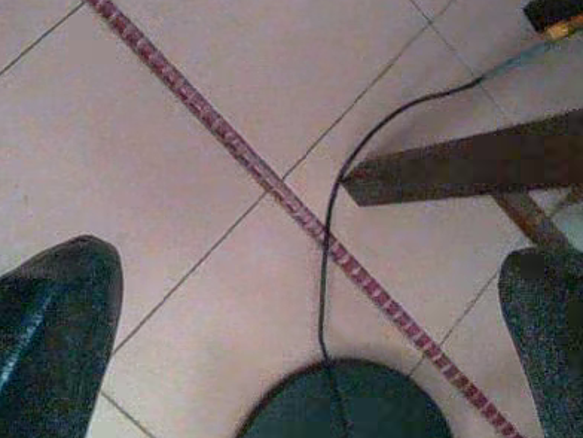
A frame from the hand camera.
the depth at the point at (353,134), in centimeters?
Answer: It's about 75.4 cm away.
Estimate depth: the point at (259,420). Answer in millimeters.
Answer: That's 693 mm.
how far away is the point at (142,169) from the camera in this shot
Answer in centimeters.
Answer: The camera is 67.1 cm from the point at (142,169).
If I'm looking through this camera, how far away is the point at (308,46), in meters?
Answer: Roughly 0.742 m from the viewpoint.
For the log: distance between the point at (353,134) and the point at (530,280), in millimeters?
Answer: I'd say 671 mm.
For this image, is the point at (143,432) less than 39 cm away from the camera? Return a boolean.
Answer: false
